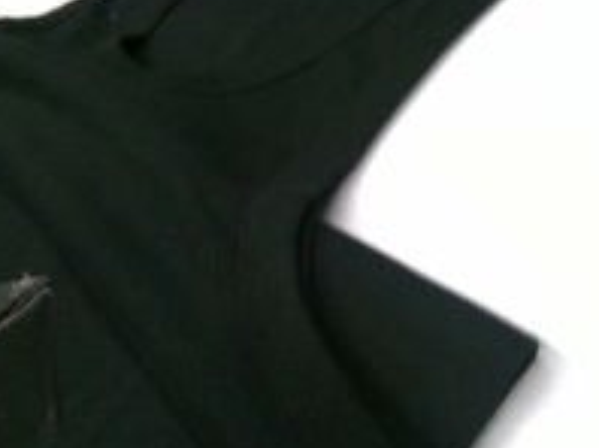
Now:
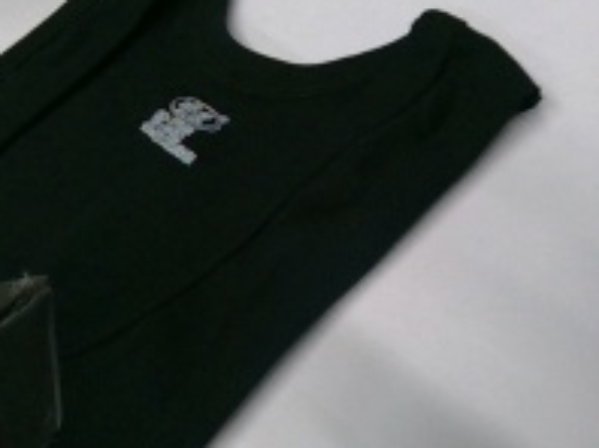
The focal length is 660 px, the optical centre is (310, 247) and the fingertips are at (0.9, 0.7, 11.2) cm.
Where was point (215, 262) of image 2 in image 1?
[377, 14]
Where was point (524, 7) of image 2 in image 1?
out of view
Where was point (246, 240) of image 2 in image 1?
out of view
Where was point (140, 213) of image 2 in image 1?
[310, 1]
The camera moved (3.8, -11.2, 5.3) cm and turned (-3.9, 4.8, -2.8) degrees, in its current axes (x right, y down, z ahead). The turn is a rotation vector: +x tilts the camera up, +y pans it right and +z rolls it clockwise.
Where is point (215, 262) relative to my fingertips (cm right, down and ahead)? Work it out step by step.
Match in image 1: (377, 14)
Lens distortion: small
Without the rotation = (377, 14) rotated by (3.9, -4.8, 2.8) degrees = (335, -34)
Shift in y = -34 - 262 = -296 px
Pixels from centre = -34 - 247 = -281 px
Depth = (focal length * move down - pixels from centre * move ahead) / shift = (660 * (-11.2) - (-281) * 5.3) / (-296) = (-7392 - (-1489.3)) / (-296) = -5902.7 / (-296) = 19.9 cm
Right of the camera = (x - centre x) * depth / focal length = (215 - 310) * 19.9 / 660 = -2.9 cm
Down from the camera = (y - centre y) * depth / focal length = (262 - 247) * 19.9 / 660 = 0.5 cm
Offset = (right, down, depth) - fingertips = (-2.9, 0.5, 19.9) - (0.9, 0.7, 11.2) = (-3.8, -0.2, 8.7) cm
Between the fingers? no
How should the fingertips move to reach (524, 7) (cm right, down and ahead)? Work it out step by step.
Match in image 1: out of view, so can't triangulate
Estimated depth: about 22.6 cm
Right of the camera = (x - centre x) * depth / focal length = (524 - 310) * 22.6 / 660 = 7.3 cm
Down from the camera = (y - centre y) * depth / focal length = (7 - 247) * 22.6 / 660 = -8.2 cm
Offset = (right, down, depth) - fingertips = (7.3, -8.2, 22.6) - (0.9, 0.7, 11.2) = (6.4, -8.9, 11.4) cm
Between the fingers? no
